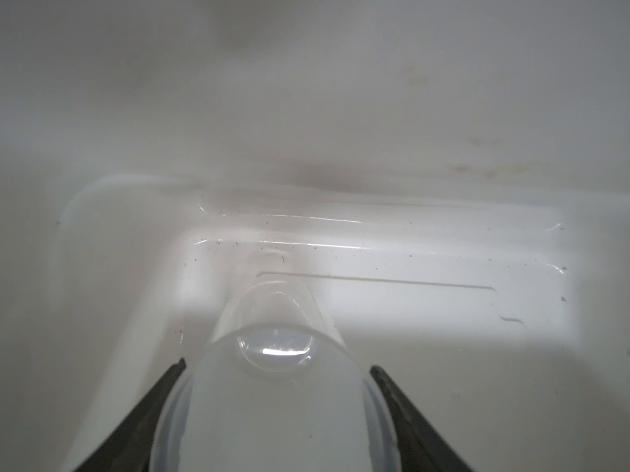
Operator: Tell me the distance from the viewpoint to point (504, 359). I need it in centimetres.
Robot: 21.1
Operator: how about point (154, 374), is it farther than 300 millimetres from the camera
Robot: No
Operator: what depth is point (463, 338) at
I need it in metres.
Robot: 0.206
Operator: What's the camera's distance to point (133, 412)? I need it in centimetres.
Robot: 6.7
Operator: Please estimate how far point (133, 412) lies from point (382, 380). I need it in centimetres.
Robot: 7.1
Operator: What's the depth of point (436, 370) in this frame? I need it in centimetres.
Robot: 20.2
